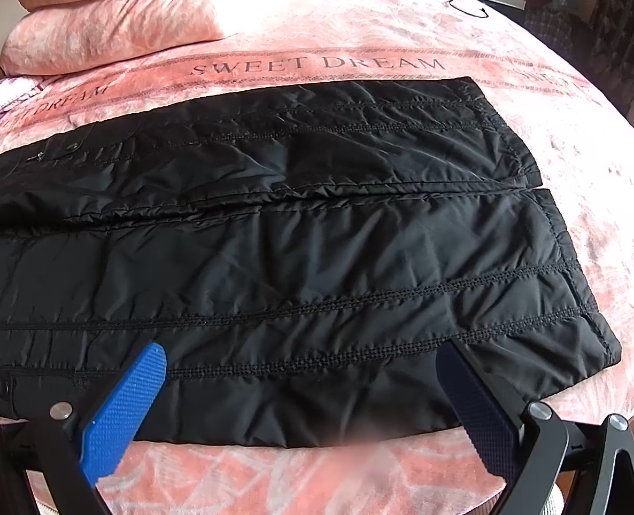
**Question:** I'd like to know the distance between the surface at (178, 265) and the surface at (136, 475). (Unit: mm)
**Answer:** 172 mm

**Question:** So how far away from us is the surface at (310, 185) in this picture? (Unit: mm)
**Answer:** 287 mm

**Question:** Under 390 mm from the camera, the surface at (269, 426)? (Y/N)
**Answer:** Y

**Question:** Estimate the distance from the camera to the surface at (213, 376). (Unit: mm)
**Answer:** 211 mm

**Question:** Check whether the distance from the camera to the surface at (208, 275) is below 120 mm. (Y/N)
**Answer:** N

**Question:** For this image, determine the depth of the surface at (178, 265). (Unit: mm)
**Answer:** 250 mm

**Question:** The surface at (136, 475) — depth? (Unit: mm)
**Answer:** 170 mm

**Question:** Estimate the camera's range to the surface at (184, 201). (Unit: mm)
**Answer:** 276 mm

